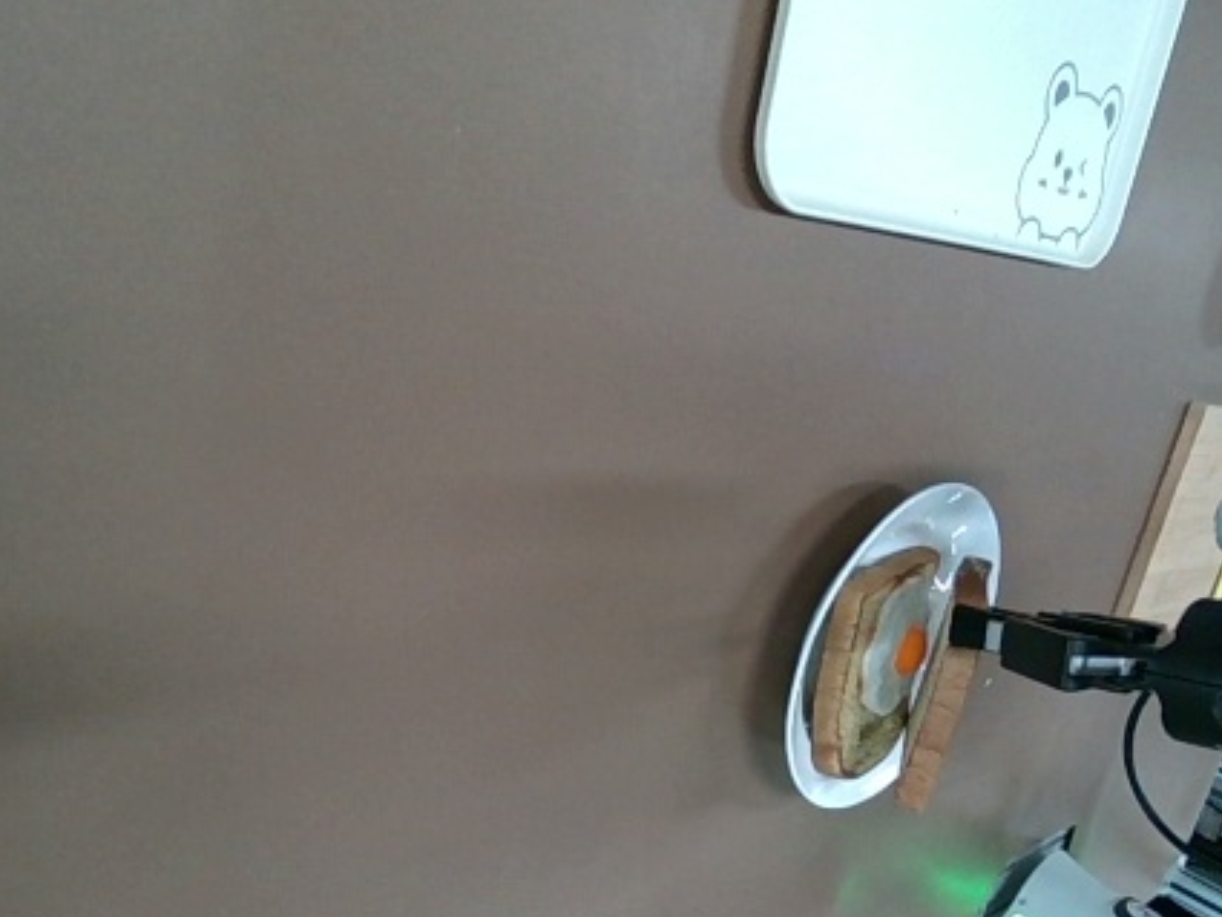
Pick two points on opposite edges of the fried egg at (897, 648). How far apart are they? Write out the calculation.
Physical size ≈ 8.7 cm
Opposite edges: (872, 712), (925, 581)
Size in the image = sqrt((925 - 872)^2 + (712 - 581)^2) = 141 px
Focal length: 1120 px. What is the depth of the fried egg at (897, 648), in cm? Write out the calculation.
Depth = focal length * physical size / size in the image = 1120 * 8.7 / 141 = 69.1 cm
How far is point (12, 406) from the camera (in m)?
0.320
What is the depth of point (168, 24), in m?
0.312
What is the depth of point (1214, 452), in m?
1.076
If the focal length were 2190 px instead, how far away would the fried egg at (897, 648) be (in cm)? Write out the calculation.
Depth = focal length * physical size / size in the image = 2190 * 8.7 / 141 = 135.1 cm
